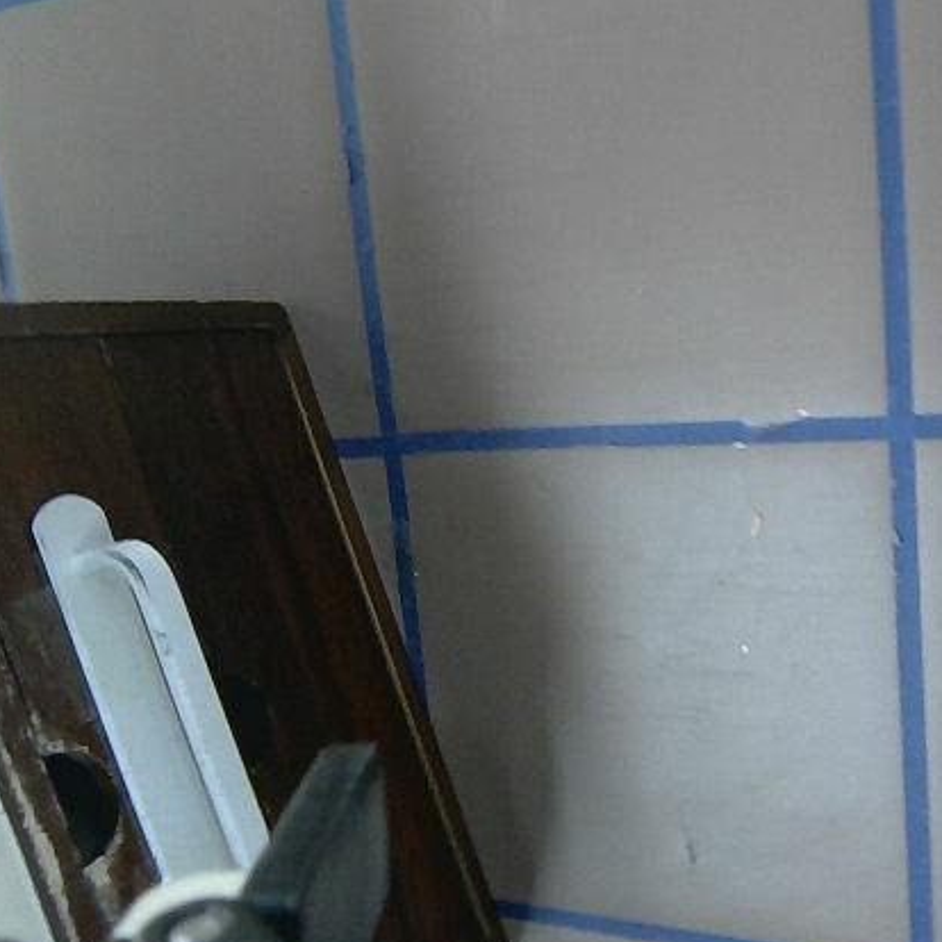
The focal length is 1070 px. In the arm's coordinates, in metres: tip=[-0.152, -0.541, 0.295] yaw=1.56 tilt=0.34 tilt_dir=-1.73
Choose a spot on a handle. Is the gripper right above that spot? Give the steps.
Handle: at (117, 592)
Going straight down, the gripper lands at: (900, 491)
Error right in the picture ~ -0.250 m
Error up in the picture ~ -0.024 m
Picture right, in the arm's axes = (cos(yaw), sin(yaw)) = (cos(1.56), sin(1.56)) = (0.011, 1.000)
Picture up, in the arm's axes = (-sin(yaw), cos(yaw)) = (-1.000, 0.011)
Move = error right * picture right + error up * picture up = -0.250 * (0.011, 1.000) + (-0.024) * (-1.000, 0.011) = (0.021, -0.250) m
Goal = tip + move = (-0.152, -0.541) + (0.021, -0.250) = (-0.131, -0.791) m
Length of the move = sqrt(0.021**2 + (-0.250)**2) = 0.251 m
Lined up (within 0.02 m)? 0.251 >= 0.02, so no
